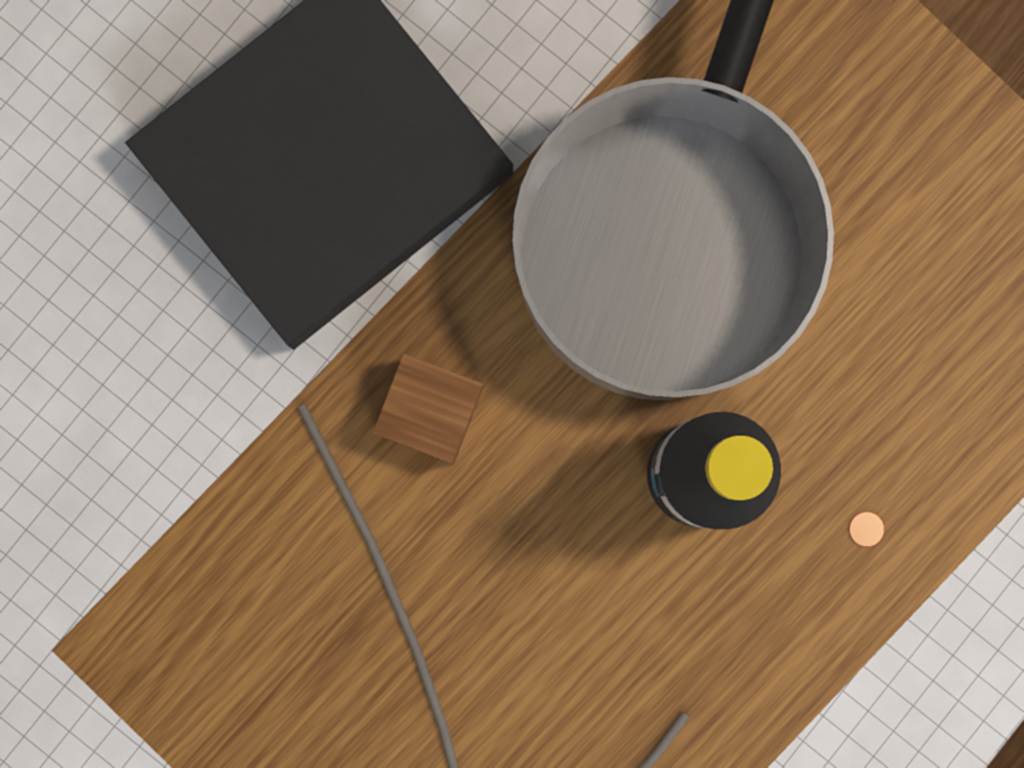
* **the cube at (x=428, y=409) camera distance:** 1.26 meters
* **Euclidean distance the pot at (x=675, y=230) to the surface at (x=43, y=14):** 0.38 meters
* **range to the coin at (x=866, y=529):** 1.30 meters
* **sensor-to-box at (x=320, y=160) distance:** 1.27 meters
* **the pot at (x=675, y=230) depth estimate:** 1.31 meters
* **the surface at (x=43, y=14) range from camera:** 1.32 meters
